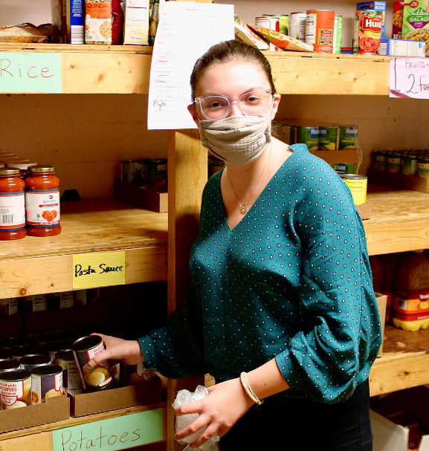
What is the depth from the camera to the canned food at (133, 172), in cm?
179.2
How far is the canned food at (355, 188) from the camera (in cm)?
155.2
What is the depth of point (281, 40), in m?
1.426
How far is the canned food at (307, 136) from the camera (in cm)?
192.9
